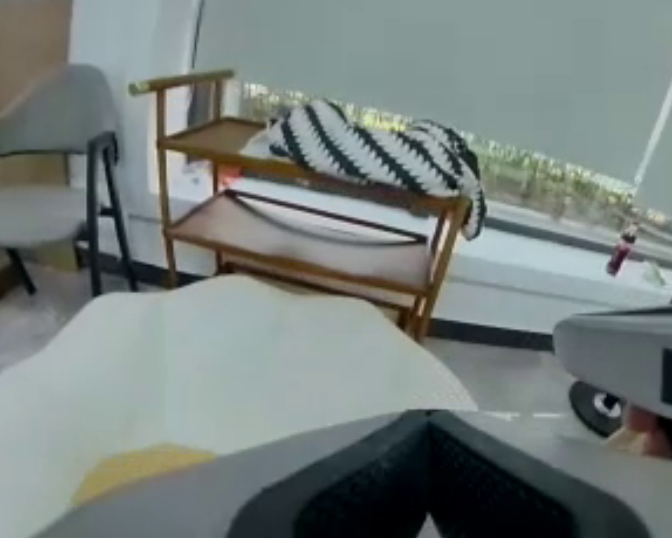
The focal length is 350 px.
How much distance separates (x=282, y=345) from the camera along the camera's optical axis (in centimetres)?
69.6

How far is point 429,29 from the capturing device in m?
0.95

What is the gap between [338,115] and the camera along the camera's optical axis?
67.4 centimetres

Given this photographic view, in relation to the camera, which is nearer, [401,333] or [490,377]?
[401,333]

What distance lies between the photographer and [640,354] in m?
0.09

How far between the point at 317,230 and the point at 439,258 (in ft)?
1.30

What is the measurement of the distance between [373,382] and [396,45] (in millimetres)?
996

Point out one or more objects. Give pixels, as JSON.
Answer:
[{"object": "chair", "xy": [33, 192]}]

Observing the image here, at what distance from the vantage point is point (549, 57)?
2.971 ft

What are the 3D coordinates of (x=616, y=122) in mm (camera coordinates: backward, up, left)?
(-954, 538, -1000)

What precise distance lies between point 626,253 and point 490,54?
931mm

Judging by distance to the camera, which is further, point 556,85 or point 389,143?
point 556,85

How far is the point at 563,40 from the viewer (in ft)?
2.84

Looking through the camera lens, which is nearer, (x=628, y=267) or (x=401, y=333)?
(x=401, y=333)

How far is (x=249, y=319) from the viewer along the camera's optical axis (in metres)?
0.71

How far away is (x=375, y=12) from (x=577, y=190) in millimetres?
1070

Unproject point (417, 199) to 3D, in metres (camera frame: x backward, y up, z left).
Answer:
(-0.638, 0.130, -0.150)

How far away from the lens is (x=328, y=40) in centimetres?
102.3
